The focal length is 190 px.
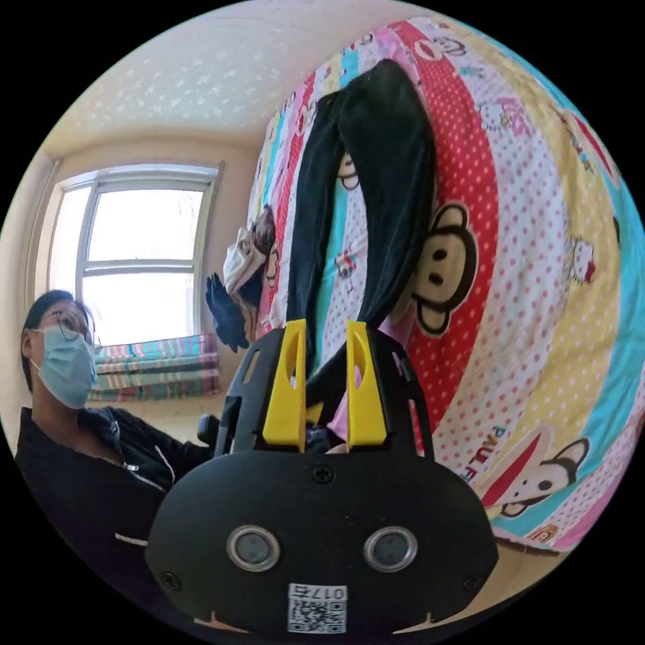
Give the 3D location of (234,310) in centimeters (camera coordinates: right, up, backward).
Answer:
(-39.8, 9.1, -82.7)

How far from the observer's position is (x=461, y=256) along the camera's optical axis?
0.660 ft

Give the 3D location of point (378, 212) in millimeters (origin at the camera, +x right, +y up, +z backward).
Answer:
(108, 216, -298)

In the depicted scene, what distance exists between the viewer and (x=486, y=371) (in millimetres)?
181

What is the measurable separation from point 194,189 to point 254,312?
59.42 inches

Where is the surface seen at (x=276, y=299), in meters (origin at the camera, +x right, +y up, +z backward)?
(-0.157, 0.110, -0.667)

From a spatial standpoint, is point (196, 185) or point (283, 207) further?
point (196, 185)

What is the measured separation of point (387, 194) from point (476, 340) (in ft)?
0.913

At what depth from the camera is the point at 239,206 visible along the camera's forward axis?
128.3cm

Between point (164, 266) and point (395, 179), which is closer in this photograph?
point (395, 179)

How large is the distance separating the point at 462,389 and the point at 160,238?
2.091 metres

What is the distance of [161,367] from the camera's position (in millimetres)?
1213

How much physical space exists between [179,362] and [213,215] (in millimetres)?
1238

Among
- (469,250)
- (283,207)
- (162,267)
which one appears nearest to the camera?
(469,250)

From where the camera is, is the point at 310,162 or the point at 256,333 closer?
the point at 310,162

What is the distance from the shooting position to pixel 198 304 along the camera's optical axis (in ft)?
4.825

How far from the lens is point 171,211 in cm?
117.5

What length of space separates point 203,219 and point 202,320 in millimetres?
919

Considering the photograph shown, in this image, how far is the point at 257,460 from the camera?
0.047 metres

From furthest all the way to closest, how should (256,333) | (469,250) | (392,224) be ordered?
(256,333) > (392,224) > (469,250)

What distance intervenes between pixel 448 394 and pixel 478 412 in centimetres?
5.2

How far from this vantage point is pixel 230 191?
3.975ft

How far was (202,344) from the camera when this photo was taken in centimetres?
142.9
